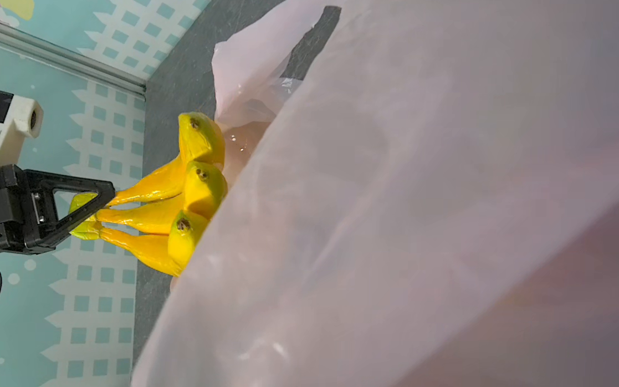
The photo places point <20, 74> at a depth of 700mm.
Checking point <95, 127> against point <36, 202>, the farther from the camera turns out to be point <95, 127>.
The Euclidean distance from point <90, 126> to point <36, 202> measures 586mm.
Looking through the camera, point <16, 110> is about 302mm away.
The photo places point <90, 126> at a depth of 789mm.
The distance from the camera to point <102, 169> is 786mm.
